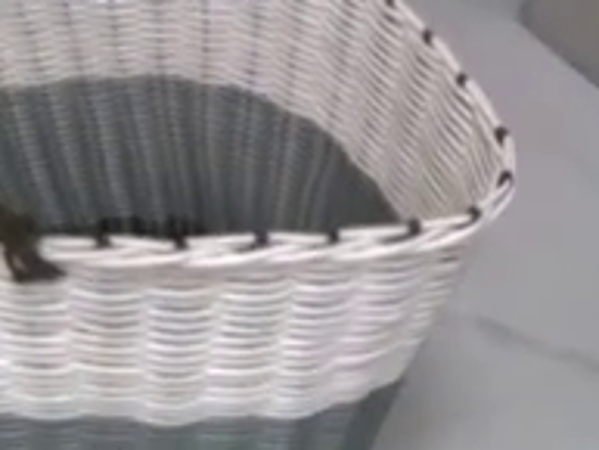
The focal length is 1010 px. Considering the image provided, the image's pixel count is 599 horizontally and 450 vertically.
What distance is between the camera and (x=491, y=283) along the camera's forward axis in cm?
107.6

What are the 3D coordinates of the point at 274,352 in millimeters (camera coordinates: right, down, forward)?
(-14, 66, 541)

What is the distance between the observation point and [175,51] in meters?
0.759

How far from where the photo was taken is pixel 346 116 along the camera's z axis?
0.720 m

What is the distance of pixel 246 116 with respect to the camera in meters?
0.779

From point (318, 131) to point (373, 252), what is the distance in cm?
27.1

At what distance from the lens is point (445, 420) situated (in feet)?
3.100

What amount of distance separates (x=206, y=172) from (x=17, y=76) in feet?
0.560

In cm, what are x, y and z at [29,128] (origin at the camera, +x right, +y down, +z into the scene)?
(-22.0, -7.8, 80.3)

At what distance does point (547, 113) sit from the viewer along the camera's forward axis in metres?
1.317

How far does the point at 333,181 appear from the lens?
75.6 centimetres

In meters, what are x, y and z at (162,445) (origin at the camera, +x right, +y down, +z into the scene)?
(-0.078, 0.123, 0.581)

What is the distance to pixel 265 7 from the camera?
71.0 cm

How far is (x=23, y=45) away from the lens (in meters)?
0.752

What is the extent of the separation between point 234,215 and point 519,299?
368 millimetres

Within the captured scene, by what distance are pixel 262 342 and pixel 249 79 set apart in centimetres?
28.3
